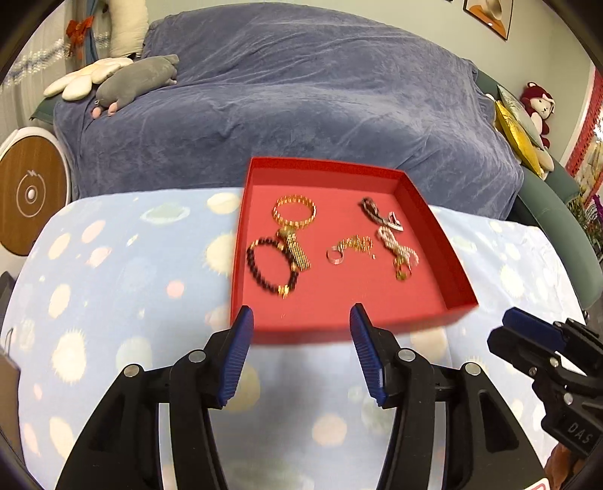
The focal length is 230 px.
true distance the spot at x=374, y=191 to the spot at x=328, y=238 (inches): 5.5
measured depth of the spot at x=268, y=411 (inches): 6.3
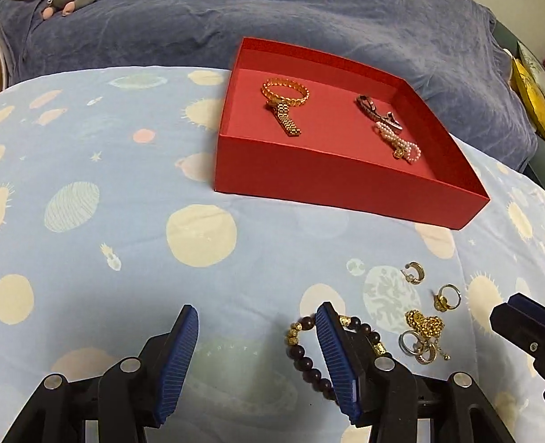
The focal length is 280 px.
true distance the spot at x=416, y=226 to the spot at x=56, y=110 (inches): 15.6
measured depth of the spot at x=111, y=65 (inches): 25.6
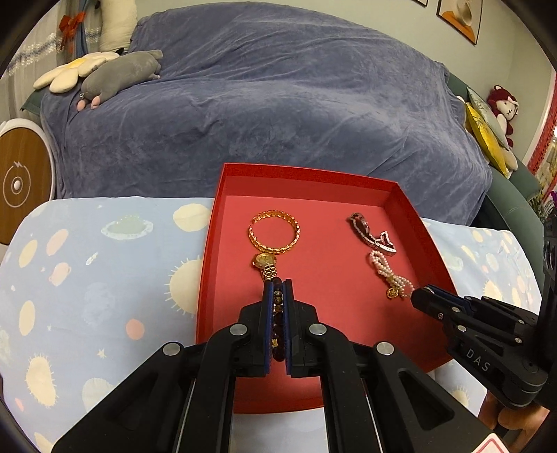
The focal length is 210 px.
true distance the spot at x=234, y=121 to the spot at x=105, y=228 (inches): 20.5
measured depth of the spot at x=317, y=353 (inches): 2.6
